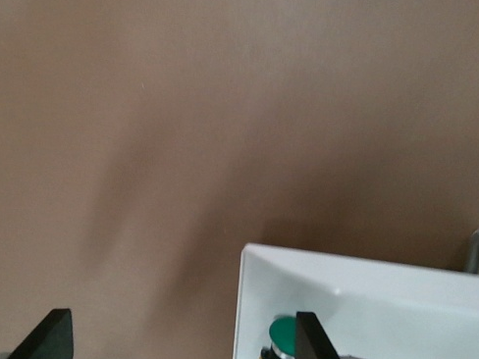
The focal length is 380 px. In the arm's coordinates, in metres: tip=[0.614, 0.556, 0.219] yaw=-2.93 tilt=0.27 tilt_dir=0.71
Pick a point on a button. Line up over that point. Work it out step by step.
Button: at (280, 337)
Spot straight below the gripper: (251, 191)
Error right in the image ≈ 0.036 m
Error up in the image ≈ -0.094 m
Image right, in the arm's axes = (cos(yaw), sin(yaw)) = (cos(-2.93), sin(-2.93)) = (-0.978, -0.210)
Image up, in the arm's axes = (-sin(yaw), cos(yaw)) = (0.210, -0.978)
Move = error right * image right + error up * image up = 0.036 * (-0.978, -0.210) + (-0.094) * (0.210, -0.978) = (-0.055, 0.084) m
Target = tip + move = (0.614, 0.556) + (-0.055, 0.084) = (0.559, 0.640) m
Distance to move = sqrt((-0.055)^2 + 0.084^2) = 0.100 m
Already lined up (within 0.02 m)? 0.100 >= 0.02, so no
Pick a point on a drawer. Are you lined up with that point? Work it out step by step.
Drawer: at (368, 298)
Spot straight below the gripper: (251, 191)
Error right in the image ≈ 0.100 m
Error up in the image ≈ -0.056 m
Image right, in the arm's axes = (cos(yaw), sin(yaw)) = (cos(-2.93), sin(-2.93)) = (-0.978, -0.210)
Image up, in the arm's axes = (-sin(yaw), cos(yaw)) = (0.210, -0.978)
Move = error right * image right + error up * image up = 0.100 * (-0.978, -0.210) + (-0.056) * (0.210, -0.978) = (-0.110, 0.034) m
Target = tip + move = (0.614, 0.556) + (-0.110, 0.034) = (0.504, 0.590) m
Distance to move = sqrt((-0.110)^2 + 0.034^2) = 0.115 m
Lined up (within 0.02 m)? 0.115 >= 0.02, so no
